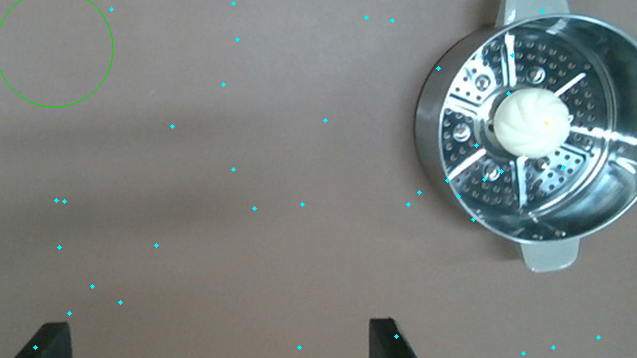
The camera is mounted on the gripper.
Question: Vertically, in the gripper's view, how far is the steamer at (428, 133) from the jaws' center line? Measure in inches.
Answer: up: 1.0 in

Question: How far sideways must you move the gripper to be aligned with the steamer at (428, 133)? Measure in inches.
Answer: right: 7.9 in

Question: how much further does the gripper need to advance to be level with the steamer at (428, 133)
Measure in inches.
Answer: approximately 15.1 in

